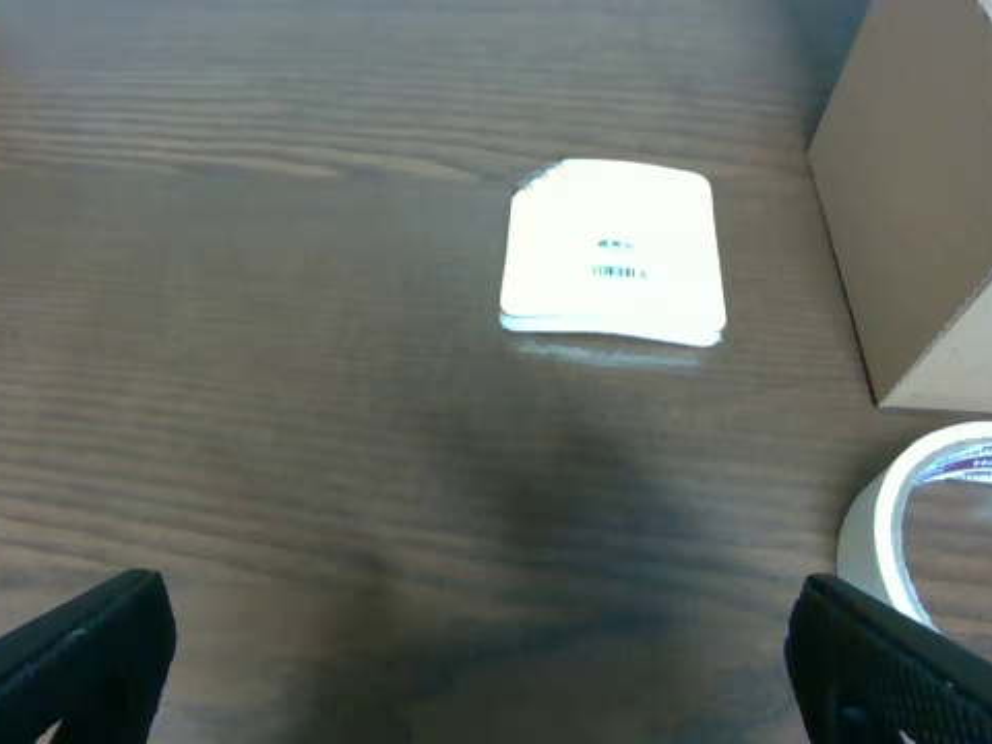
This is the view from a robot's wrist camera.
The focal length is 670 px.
How far away does the box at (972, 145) sit from the point where this was shot?
A: 7.0 in
B: 14.0 in
C: 28.0 in

A

How far to the side of the end effector does the box lie?
A: 5.3 in right
B: 5.3 in left

A

How much up or down, in end-effector terms, separates the jaws' aim from the box?
A: 1.9 in down
B: 1.9 in up

B

